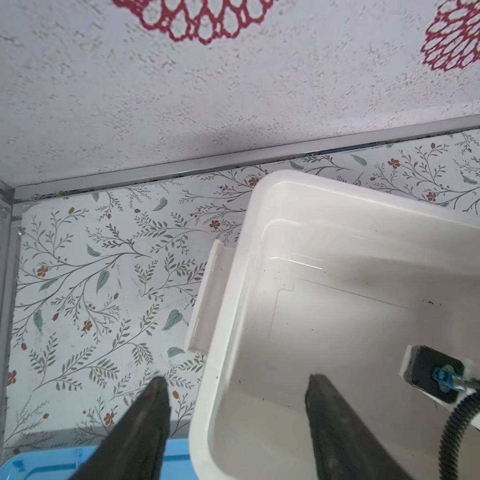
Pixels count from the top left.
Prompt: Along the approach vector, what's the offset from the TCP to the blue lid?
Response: 0.113 m

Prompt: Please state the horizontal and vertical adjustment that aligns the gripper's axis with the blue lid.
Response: Left 0.227 m; down 0.280 m

